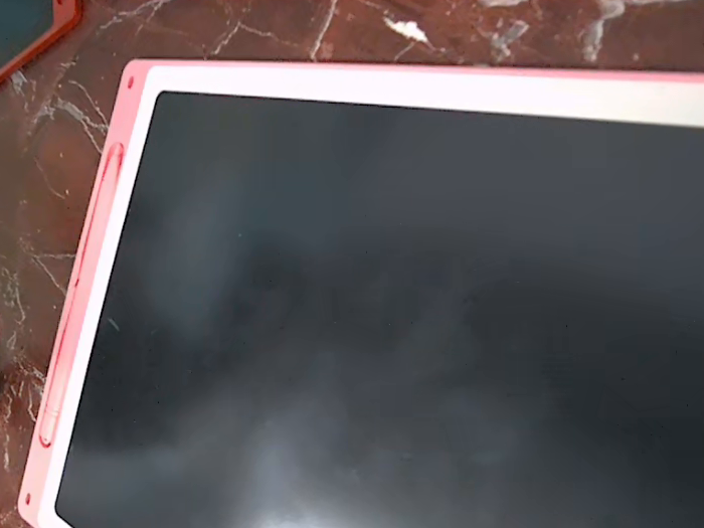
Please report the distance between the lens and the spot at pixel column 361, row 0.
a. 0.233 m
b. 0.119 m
a. 0.233 m

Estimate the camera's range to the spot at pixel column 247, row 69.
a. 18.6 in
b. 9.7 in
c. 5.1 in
b. 9.7 in

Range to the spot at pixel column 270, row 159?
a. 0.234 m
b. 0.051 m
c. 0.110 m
a. 0.234 m

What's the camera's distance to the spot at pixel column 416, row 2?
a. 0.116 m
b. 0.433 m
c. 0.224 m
c. 0.224 m

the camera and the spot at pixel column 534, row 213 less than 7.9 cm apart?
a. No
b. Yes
a. No

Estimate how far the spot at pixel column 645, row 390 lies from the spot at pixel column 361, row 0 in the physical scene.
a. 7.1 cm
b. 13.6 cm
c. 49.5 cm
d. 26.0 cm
b. 13.6 cm

